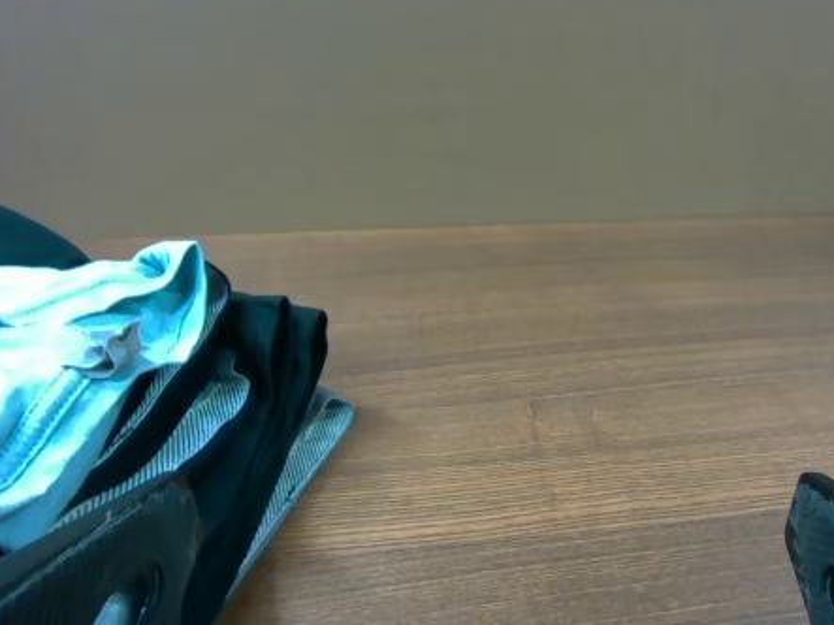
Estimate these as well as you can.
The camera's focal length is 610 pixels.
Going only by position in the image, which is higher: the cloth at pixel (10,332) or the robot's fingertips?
the cloth at pixel (10,332)
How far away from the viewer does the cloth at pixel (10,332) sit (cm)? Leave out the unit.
22.9
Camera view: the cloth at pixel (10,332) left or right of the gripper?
left
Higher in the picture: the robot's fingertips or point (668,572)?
the robot's fingertips
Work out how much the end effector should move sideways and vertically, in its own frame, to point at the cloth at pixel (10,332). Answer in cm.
left 18.4 and down 4.3
